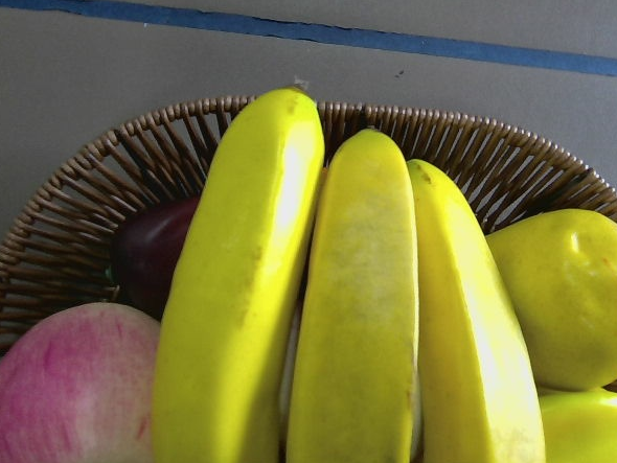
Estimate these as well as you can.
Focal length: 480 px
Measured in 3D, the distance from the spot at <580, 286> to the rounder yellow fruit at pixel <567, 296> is 0.6 cm.
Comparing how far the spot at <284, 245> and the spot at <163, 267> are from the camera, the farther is the spot at <163, 267>.
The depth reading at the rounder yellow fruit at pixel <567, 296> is 17.9 cm.
